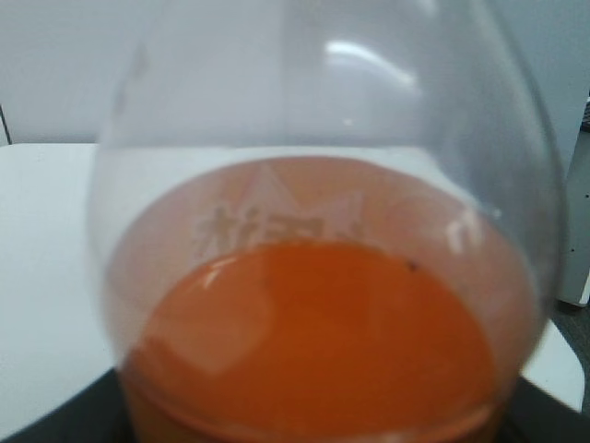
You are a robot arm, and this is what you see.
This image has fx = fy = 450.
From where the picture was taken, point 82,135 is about 617 mm away.
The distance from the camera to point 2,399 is 238 mm.
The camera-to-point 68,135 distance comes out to 617 mm.
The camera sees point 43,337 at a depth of 277 mm.
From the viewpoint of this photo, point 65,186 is 469 mm away.
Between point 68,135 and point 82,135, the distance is 18 mm.
